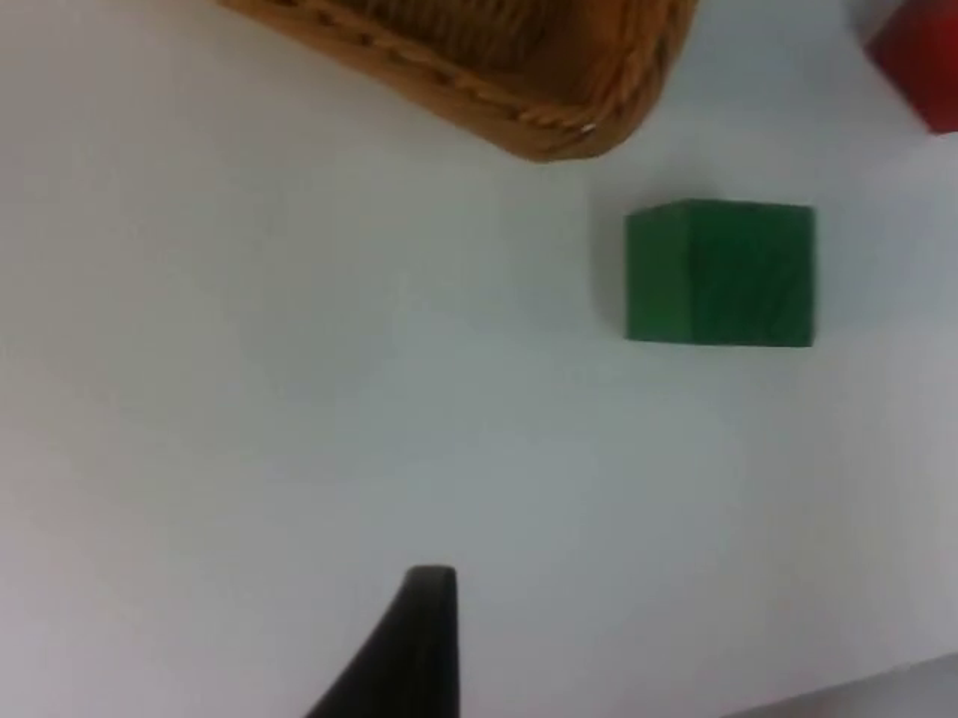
Operator: If you had to point to where the green cube at pixel column 722, row 272 isn't, would you point right or left of centre?
a. left b. right
Robot: a. left
Operator: If this photo were flipped left-to-right, would the red cube at pixel column 921, row 51 be to the right or left of the green cube at pixel column 722, row 272?
a. right b. left
Robot: b. left
